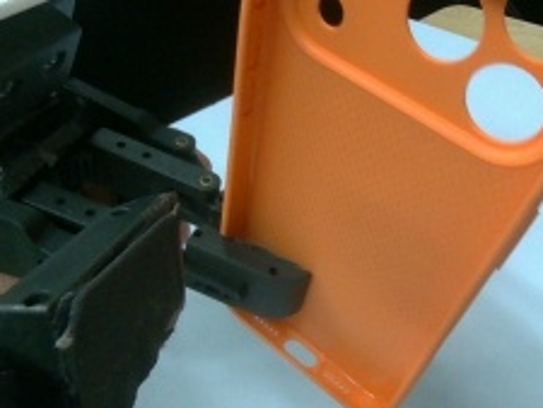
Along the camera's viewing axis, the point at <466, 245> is 12.0 cm out.
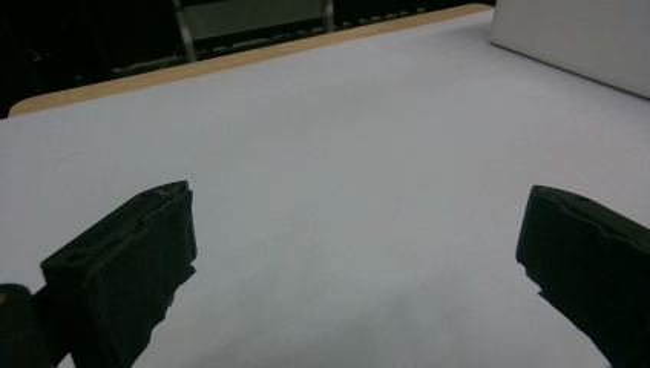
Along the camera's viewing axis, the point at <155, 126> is 30.9 cm out.
